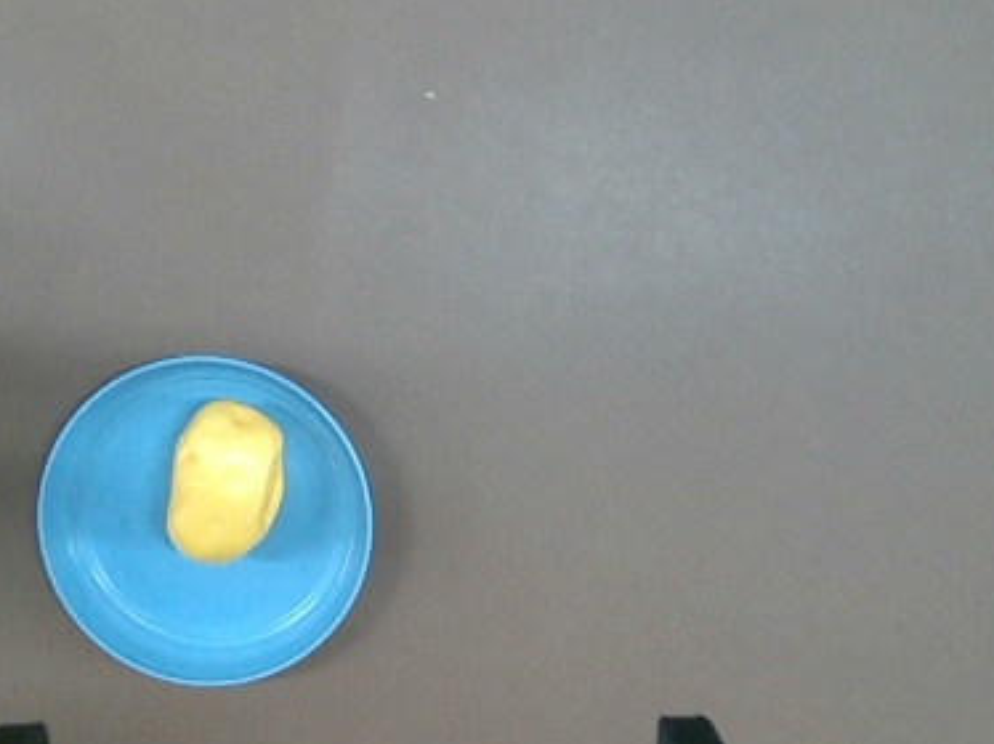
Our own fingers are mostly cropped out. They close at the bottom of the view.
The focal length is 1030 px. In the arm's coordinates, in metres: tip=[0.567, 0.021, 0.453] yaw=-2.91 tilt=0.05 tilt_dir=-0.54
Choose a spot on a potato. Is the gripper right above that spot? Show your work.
Potato: at (224, 484)
Spot straight below the gripper: (428, 402)
Gap right in the image ≈ -0.111 m
Gap up in the image ≈ -0.038 m
Image right, in the arm's axes = (cos(yaw), sin(yaw)) = (cos(-2.91), sin(-2.91)) = (-0.973, -0.230)
Image up, in the arm's axes = (-sin(yaw), cos(yaw)) = (0.230, -0.973)
Move = gap right × image right + gap up × image up = -0.111 × (-0.973, -0.230) + (-0.038) × (0.230, -0.973) = (0.099, 0.063) m
New position = tip + move = (0.567, 0.021) + (0.099, 0.063) = (0.666, 0.084) m
Distance to move = √(0.099² + 0.063²) = 0.117 m
Lined up (within 0.02 m)? 0.117 ≥ 0.02, so no
